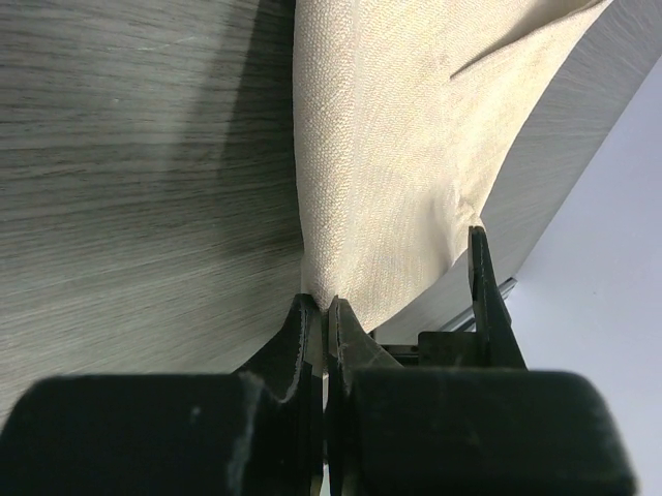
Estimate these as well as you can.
1. Tell me how far into the scene pixel 120,194 sits, measured from the camera. [centimetres] Reply in plain English.
12.4 cm from the camera.
2. Tell me how far into the scene pixel 115,298 sits, measured from the camera. [centimetres] Reply in plain English.
14.4 cm from the camera.
3. Tell me how far into the scene pixel 447,79 sits, measured from the camera. [centimetres] Reply in plain English.
21.2 cm from the camera.
4. Tell me how far into the scene pixel 172,343 sits, measured from the camera. [centimetres] Reply in plain English.
18.1 cm from the camera.
5. Tell me how far into the scene pixel 473,111 sits, measured from the camera. [centimetres] Reply in plain English.
25.0 cm from the camera.
